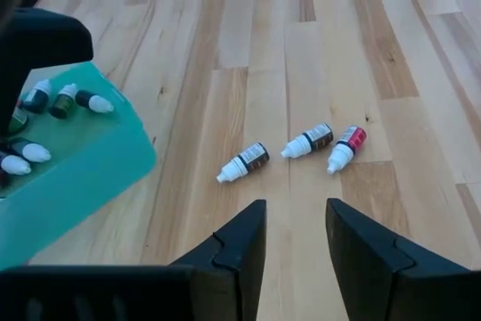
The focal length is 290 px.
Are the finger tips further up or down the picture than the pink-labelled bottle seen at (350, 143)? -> down
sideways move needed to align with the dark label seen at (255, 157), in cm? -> 2.5 cm left
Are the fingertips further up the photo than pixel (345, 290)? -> yes
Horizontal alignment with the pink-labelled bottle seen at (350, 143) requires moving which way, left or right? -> right
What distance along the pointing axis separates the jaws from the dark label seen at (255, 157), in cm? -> 13.9 cm
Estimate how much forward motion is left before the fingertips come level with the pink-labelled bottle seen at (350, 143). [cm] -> 13.8 cm
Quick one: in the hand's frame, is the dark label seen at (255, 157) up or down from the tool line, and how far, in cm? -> 2.5 cm down
